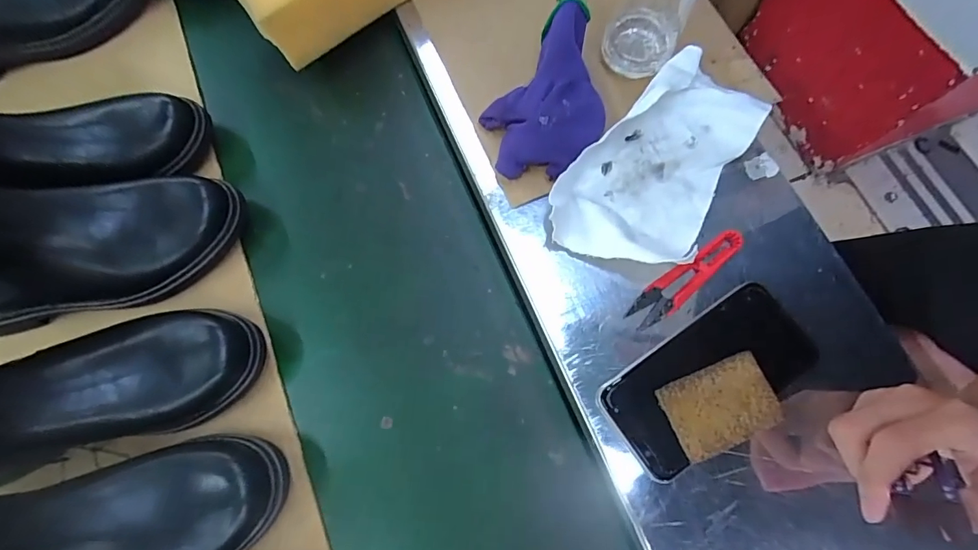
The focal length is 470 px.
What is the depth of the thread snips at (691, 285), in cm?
34.0
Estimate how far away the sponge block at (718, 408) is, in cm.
31.2
